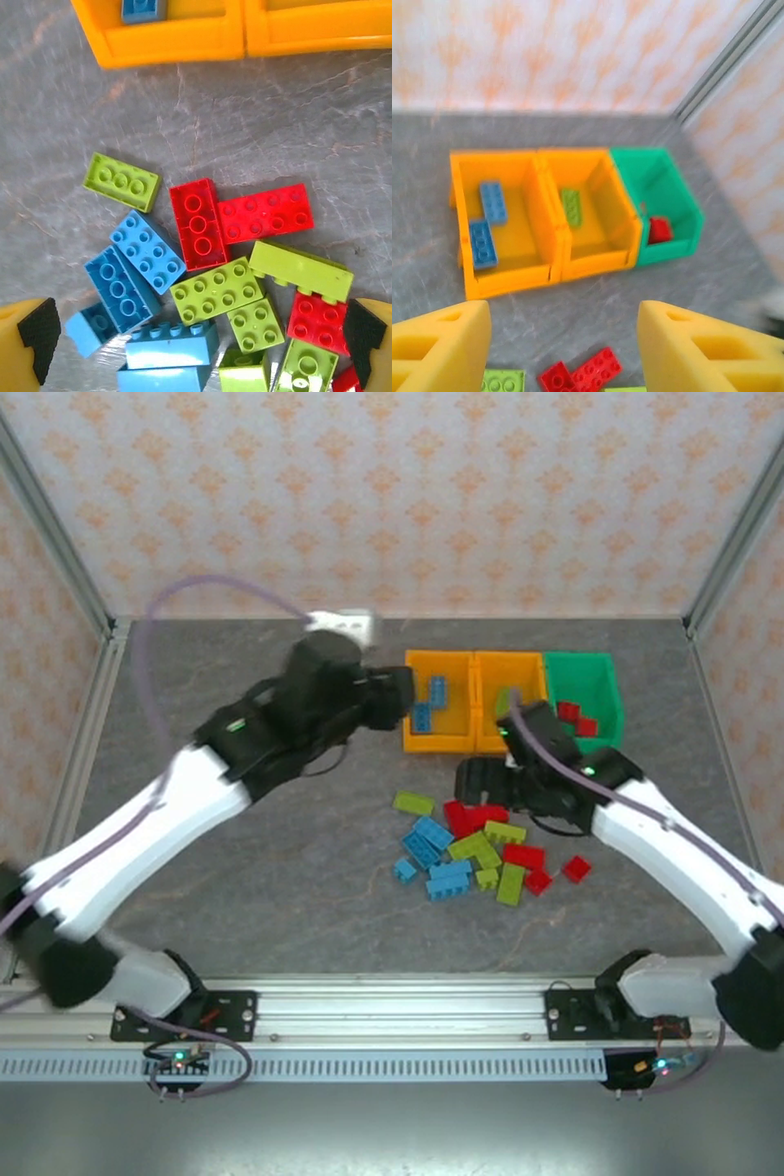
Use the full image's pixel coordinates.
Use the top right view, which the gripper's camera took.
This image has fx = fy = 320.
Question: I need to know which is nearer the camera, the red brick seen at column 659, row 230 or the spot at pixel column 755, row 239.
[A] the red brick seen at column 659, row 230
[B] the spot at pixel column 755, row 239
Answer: [A] the red brick seen at column 659, row 230

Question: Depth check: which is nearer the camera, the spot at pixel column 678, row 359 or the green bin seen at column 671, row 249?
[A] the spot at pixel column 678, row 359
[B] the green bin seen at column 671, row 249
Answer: [A] the spot at pixel column 678, row 359

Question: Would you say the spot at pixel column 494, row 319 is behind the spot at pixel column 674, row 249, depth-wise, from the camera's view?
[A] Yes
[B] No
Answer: [B] No

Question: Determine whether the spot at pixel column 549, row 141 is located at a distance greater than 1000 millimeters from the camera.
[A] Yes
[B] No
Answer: [B] No

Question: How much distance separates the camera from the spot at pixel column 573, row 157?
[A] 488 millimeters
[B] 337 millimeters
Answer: [A] 488 millimeters

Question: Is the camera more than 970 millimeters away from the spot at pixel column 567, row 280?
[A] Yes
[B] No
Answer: [B] No

